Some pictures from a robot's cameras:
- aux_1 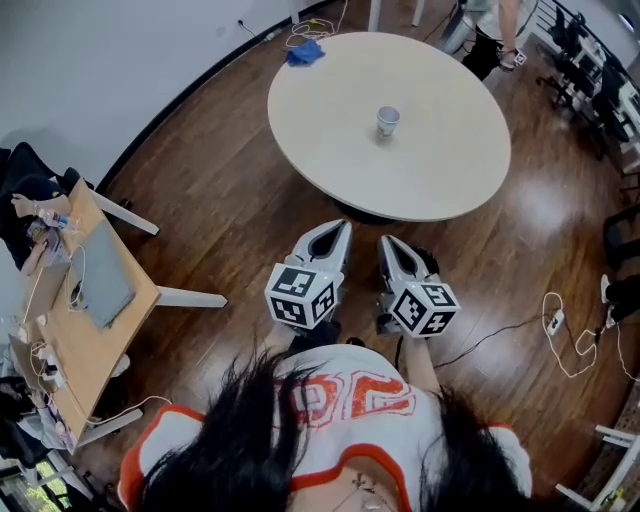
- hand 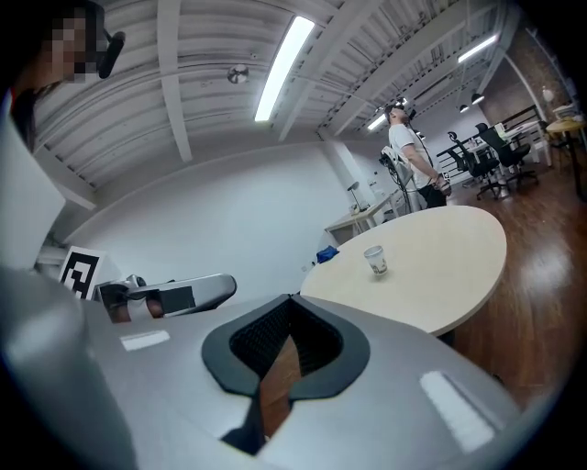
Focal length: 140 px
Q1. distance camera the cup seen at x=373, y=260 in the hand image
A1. Maybe 43 cm.

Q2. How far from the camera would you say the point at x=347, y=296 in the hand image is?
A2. 44 cm from the camera.

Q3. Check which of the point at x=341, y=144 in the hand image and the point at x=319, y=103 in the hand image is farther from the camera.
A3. That's the point at x=341, y=144 in the hand image.

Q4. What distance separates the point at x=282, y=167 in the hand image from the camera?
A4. Approximately 236 cm.

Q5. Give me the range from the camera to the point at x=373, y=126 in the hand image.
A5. Close to 255 cm.

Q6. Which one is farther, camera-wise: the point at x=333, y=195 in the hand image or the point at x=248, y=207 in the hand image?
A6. The more distant is the point at x=333, y=195 in the hand image.

